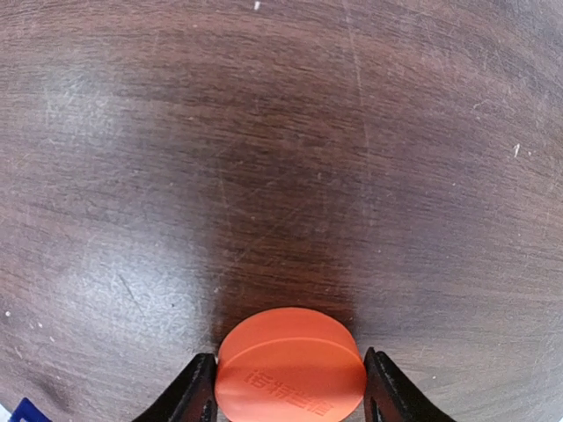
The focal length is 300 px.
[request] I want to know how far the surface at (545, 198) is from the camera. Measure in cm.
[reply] 9.8
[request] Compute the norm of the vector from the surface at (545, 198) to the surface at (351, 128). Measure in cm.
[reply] 9.9
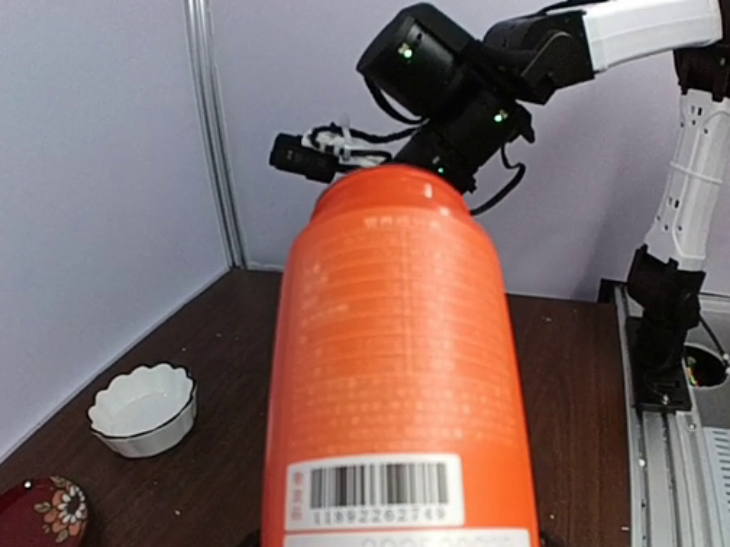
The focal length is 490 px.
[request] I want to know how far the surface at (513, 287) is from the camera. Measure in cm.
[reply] 80.4
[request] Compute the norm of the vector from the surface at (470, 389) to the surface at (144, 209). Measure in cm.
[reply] 79.5
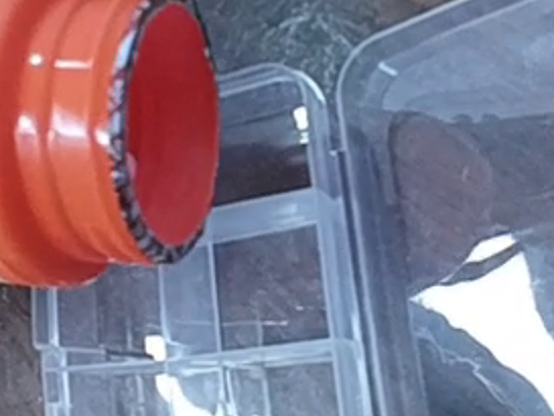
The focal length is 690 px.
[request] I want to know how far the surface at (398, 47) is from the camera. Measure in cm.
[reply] 13.4
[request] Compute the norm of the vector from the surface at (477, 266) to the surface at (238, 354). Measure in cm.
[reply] 4.9
